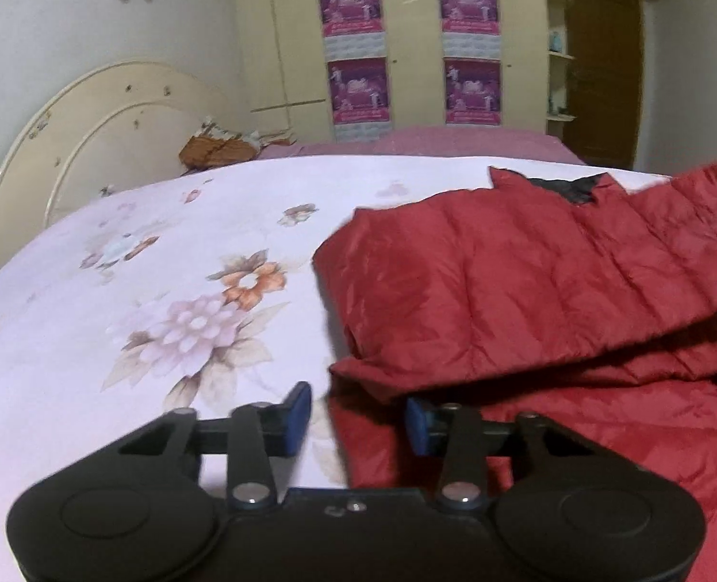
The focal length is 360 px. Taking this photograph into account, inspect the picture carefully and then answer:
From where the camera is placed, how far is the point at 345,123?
2.237 m

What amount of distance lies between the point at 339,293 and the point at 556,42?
3019 mm

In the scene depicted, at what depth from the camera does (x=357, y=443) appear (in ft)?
0.463

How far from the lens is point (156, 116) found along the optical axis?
4.062ft

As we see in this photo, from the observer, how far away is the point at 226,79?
1.818 metres

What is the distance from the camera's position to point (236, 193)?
17.77 inches

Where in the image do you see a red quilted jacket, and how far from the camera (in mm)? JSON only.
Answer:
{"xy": [533, 287], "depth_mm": 191}

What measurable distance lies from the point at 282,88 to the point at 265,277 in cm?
231.2

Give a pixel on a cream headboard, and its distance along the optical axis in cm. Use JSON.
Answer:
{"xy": [88, 139], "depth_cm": 88.3}

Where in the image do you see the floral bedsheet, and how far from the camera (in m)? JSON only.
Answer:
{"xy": [141, 278], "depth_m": 0.304}

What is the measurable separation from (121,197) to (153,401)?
0.517m

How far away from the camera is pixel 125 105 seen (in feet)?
3.400

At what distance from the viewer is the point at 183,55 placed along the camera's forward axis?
1.360m

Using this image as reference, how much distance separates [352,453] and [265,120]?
8.279 ft

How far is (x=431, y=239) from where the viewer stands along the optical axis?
0.219m

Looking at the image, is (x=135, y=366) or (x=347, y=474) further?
(x=135, y=366)

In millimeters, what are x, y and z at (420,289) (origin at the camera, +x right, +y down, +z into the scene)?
(30, -1, 173)

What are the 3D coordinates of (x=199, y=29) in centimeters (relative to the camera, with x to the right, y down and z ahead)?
(-87.1, -146.8, 145.3)

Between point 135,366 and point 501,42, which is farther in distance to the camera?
point 501,42
